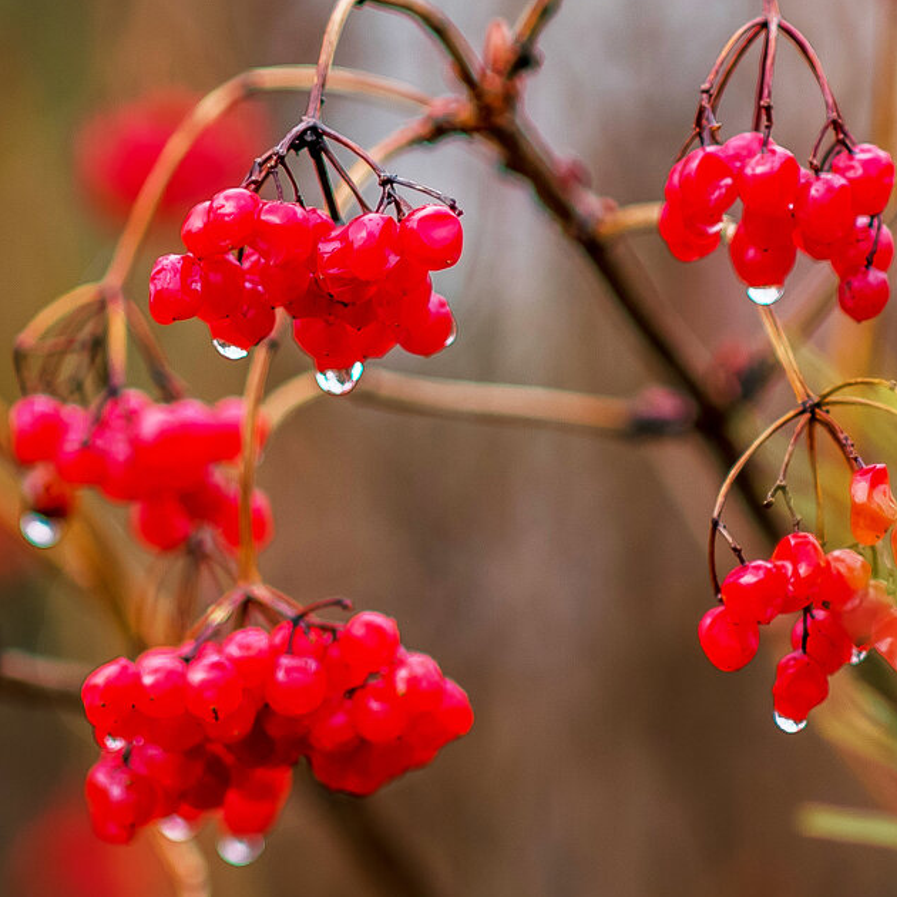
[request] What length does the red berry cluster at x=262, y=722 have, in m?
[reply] 0.049 metres
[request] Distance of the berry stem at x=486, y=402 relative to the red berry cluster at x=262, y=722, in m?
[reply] 0.084 metres
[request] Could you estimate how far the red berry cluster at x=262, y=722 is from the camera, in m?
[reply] 0.218 metres
